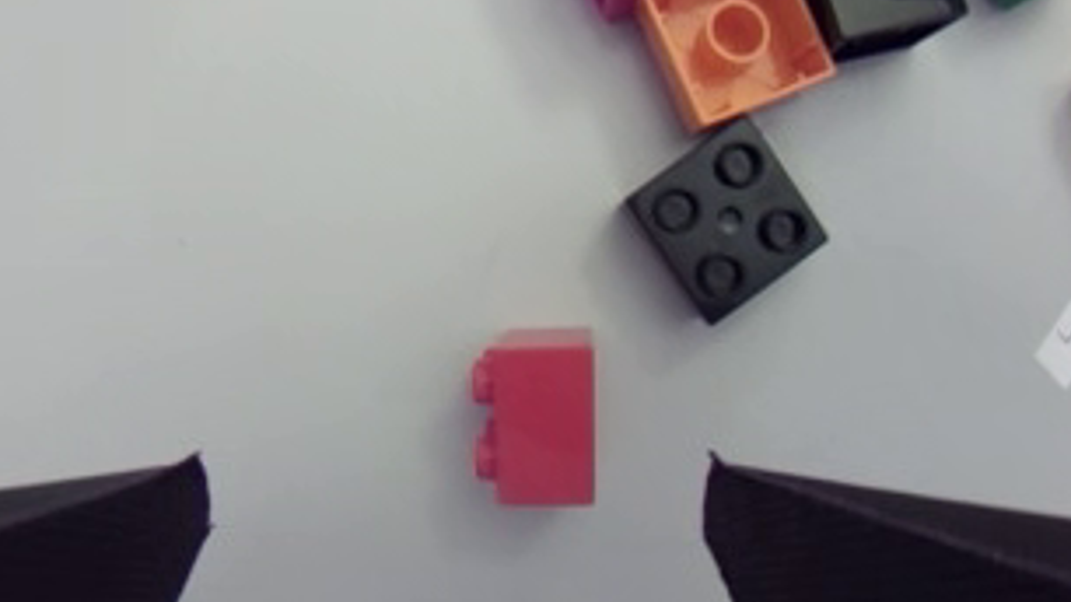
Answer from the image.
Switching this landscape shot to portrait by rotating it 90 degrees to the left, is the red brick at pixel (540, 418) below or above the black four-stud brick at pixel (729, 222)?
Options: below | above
below

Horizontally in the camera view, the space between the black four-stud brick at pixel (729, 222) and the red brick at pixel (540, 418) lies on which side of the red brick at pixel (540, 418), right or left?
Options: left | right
right

